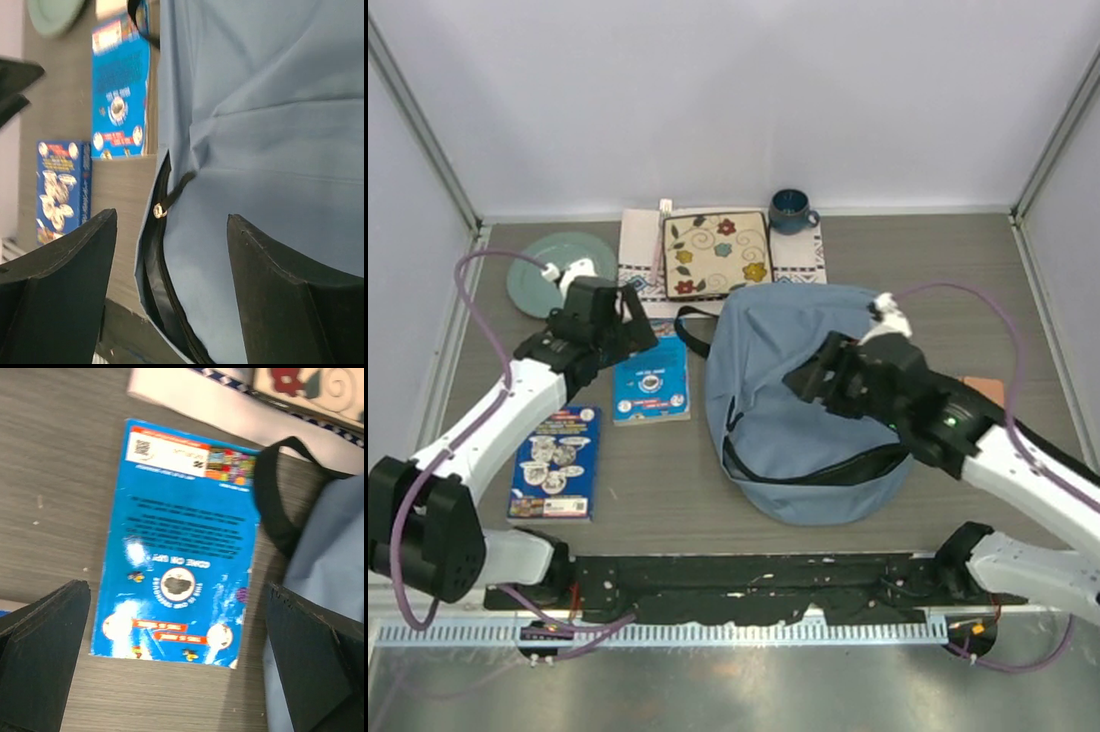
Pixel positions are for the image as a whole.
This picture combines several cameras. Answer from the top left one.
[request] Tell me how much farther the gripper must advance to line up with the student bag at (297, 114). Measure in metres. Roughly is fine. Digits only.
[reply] 0.11
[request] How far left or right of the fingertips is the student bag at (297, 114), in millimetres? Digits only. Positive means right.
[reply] 98
